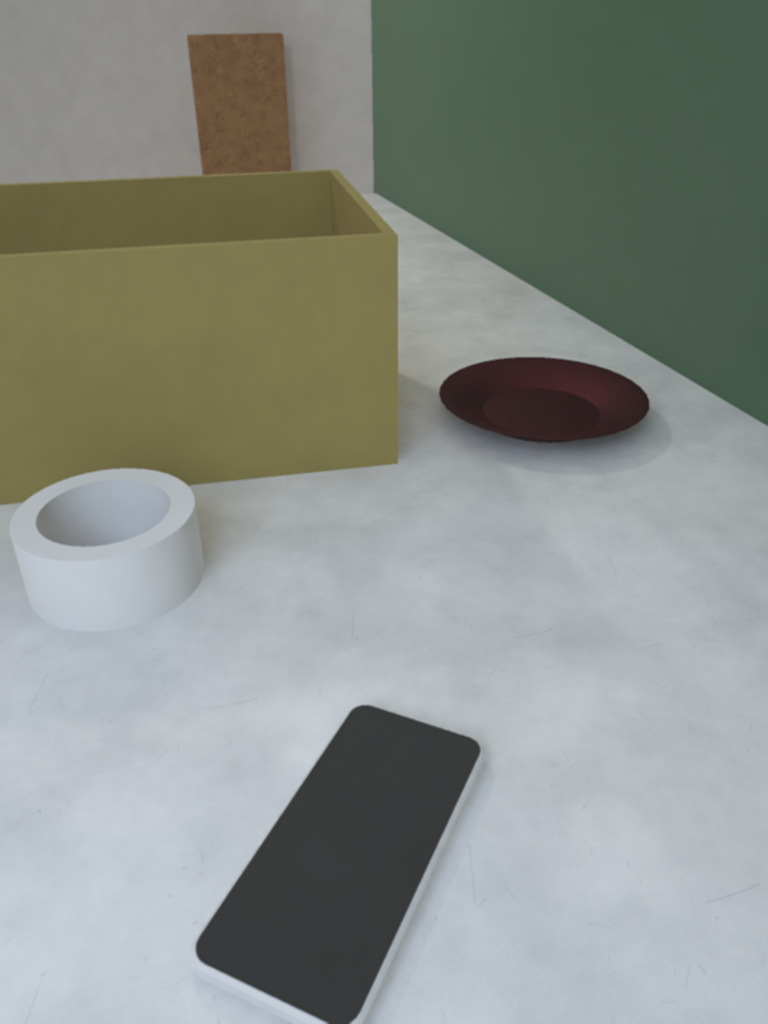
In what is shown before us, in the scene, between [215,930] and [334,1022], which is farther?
[215,930]

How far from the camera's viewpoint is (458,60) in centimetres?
112.0

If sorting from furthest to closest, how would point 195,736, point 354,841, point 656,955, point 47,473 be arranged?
point 47,473
point 195,736
point 354,841
point 656,955

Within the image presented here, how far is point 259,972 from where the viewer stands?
0.297 m

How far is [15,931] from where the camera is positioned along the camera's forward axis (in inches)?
12.59

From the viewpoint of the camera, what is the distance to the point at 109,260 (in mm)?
524

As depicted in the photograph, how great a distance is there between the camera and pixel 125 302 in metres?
0.539

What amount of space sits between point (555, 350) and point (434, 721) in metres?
0.528

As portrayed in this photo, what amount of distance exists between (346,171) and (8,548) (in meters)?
2.423

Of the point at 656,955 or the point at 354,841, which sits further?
the point at 354,841

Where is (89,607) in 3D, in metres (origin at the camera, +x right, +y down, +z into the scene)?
(-0.162, 0.053, 0.463)

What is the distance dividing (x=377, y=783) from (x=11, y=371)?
1.199ft

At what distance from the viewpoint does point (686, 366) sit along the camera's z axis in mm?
777

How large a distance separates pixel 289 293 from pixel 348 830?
1.149 ft

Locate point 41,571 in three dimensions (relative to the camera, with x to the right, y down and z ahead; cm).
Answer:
(-18.6, 3.2, 45.7)

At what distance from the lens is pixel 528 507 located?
583 millimetres

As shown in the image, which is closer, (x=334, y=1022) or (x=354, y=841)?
(x=334, y=1022)

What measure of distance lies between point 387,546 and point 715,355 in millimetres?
382

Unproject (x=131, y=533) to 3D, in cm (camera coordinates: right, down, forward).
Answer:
(-16.4, 1.4, 54.5)

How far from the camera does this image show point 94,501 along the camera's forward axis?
527 mm

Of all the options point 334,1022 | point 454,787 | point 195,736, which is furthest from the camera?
point 195,736

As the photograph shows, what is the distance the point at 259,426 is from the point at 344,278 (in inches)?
4.76

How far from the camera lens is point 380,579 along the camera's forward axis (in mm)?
512
